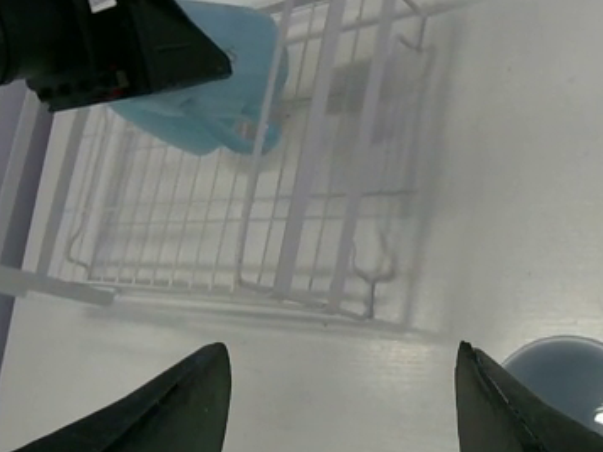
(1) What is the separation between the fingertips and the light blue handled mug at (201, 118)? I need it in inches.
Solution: 15.9 in
